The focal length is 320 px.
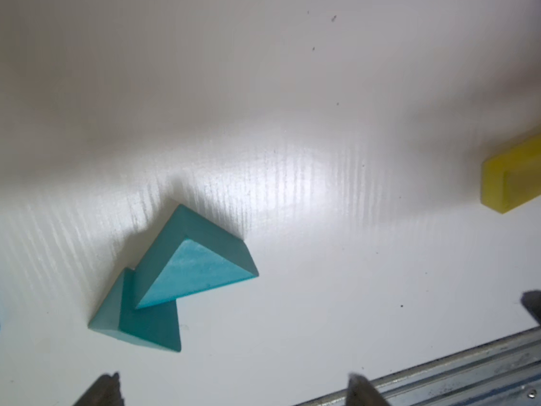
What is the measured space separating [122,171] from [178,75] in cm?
4.5

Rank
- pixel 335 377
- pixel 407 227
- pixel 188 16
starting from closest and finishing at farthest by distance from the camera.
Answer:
pixel 188 16 < pixel 407 227 < pixel 335 377

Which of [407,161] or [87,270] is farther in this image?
[407,161]

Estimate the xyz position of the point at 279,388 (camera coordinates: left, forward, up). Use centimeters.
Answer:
(-0.5, 22.7, -12.3)

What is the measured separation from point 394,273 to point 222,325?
0.113 metres

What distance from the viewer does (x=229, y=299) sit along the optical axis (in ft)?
0.591

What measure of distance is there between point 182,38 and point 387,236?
0.494 feet

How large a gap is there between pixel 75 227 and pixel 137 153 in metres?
0.043

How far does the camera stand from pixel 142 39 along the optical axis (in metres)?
0.117

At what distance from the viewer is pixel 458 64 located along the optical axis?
6.62 inches

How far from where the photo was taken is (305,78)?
0.145 meters

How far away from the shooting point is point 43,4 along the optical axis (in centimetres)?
10.2

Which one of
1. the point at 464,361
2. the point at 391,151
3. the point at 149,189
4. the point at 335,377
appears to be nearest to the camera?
the point at 149,189

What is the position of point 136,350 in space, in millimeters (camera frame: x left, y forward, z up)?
(77, 173, -79)

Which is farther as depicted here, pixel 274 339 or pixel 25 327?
pixel 274 339

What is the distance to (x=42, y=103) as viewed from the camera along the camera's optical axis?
113mm

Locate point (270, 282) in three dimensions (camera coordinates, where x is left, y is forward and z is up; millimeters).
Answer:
(1, 185, -43)

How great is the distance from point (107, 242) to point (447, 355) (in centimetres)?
27.7

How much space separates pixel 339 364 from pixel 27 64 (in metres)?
0.243

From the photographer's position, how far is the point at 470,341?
10.91 inches

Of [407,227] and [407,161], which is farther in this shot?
[407,227]

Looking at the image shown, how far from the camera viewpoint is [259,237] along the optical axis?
170 mm

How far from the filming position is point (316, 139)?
159 mm
